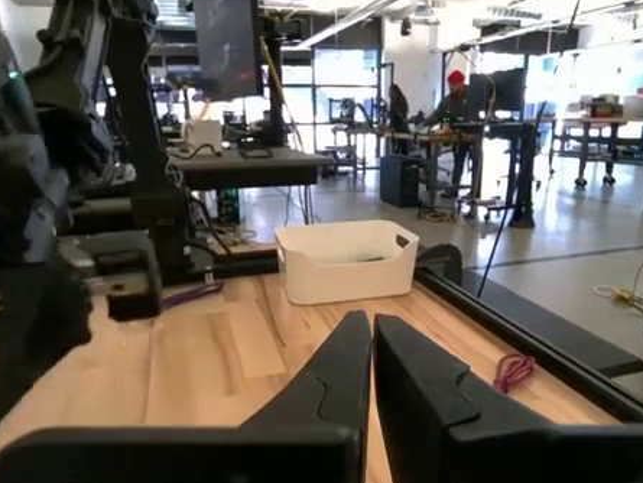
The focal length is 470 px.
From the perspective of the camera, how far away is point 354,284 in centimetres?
64.9

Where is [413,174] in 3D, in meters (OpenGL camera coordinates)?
(0.956, 0.691, -4.830)

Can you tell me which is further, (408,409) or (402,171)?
(402,171)

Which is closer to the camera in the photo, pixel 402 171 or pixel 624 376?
pixel 624 376

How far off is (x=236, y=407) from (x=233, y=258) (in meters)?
0.373

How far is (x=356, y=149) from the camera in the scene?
5.289m

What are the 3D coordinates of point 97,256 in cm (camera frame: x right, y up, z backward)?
(-12.3, -0.8, -25.9)

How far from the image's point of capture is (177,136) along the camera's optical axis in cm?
124.0

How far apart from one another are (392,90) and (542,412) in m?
5.099

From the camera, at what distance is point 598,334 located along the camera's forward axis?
7.267 ft

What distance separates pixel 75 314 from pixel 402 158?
472.4cm

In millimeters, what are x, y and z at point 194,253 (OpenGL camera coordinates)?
(-206, -20, -767)

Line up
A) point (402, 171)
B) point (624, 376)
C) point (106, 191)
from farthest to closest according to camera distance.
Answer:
1. point (402, 171)
2. point (624, 376)
3. point (106, 191)

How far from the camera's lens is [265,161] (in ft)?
3.692

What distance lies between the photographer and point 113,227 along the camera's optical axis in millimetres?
993

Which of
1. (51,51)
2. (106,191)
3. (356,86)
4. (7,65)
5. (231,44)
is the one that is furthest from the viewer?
(356,86)

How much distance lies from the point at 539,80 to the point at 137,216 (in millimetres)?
5242

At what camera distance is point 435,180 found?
473.0cm

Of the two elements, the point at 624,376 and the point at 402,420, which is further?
the point at 624,376

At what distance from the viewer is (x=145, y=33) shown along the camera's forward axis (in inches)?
21.39

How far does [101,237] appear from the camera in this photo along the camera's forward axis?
10.58 inches

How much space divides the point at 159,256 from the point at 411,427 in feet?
2.287

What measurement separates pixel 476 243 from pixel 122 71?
11.288 feet
